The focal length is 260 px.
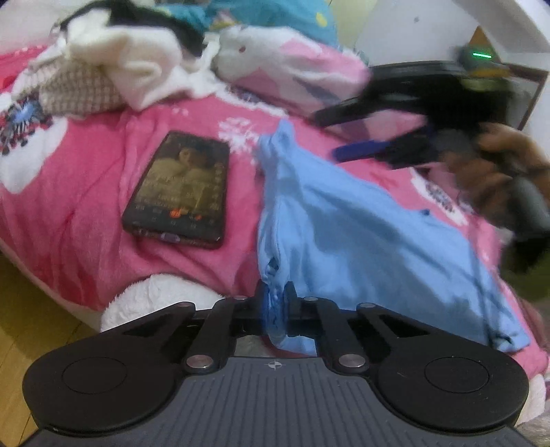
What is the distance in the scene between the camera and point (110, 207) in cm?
16.6

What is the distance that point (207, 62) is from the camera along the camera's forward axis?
483mm

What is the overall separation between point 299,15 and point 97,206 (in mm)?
722

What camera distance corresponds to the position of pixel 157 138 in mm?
238

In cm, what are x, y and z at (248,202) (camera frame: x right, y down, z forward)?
(-2.4, -2.1, 22.1)

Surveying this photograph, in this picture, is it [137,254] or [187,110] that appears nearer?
[137,254]

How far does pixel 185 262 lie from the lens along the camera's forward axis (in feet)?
0.550

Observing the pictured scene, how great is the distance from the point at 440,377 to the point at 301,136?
0.466 meters

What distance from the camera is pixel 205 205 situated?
0.620 feet

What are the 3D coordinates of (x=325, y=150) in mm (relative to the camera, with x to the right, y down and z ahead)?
(90, -142, 461)

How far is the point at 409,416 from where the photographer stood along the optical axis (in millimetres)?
37

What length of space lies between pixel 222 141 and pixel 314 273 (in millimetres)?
184

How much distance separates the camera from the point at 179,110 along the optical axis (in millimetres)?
312

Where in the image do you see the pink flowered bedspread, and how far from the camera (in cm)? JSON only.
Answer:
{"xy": [86, 193], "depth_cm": 16.5}

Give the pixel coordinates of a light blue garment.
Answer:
(361, 234)

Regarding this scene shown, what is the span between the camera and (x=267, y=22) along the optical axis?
52.9 centimetres

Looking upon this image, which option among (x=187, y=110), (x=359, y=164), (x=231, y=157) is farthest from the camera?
(x=359, y=164)

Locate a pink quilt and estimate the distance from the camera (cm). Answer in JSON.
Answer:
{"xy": [292, 69], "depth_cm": 49.9}

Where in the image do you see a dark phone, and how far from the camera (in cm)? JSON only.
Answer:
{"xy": [179, 193], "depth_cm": 18.9}

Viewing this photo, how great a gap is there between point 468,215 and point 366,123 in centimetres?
50.3

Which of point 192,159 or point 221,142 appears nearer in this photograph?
point 192,159
